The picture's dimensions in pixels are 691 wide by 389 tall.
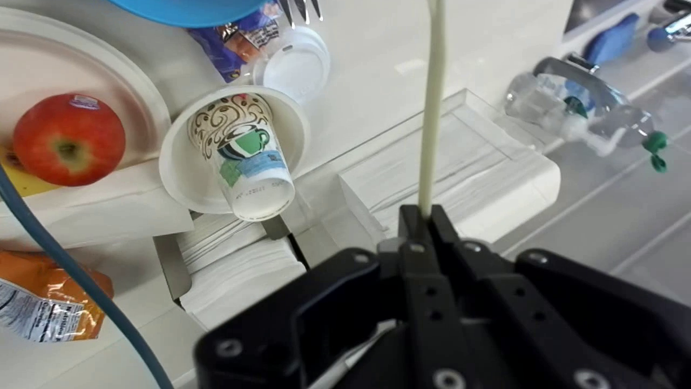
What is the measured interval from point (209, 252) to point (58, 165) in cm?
17.8

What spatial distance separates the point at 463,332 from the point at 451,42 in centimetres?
52.8

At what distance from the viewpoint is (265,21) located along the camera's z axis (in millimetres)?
351

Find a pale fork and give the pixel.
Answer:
[431,108]

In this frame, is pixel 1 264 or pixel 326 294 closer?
pixel 326 294

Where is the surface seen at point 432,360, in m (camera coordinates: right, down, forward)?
(0.015, 0.030, 0.073)

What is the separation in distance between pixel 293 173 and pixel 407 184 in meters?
0.172

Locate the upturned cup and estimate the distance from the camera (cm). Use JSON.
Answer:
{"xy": [248, 151], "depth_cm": 36.3}

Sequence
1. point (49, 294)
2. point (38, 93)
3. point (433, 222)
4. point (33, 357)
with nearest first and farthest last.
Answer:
point (433, 222) < point (38, 93) < point (49, 294) < point (33, 357)

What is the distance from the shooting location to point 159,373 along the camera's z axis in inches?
12.45

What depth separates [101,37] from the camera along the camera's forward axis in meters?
0.323

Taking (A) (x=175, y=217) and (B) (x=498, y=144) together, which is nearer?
(A) (x=175, y=217)

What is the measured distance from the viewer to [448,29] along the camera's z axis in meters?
0.520

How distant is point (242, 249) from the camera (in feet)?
1.458

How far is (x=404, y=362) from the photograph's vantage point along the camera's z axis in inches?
3.23

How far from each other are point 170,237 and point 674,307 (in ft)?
1.540

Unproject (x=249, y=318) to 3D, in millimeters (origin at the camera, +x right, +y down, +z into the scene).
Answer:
(-24, 29, 94)

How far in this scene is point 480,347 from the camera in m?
0.088

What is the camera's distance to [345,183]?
586mm
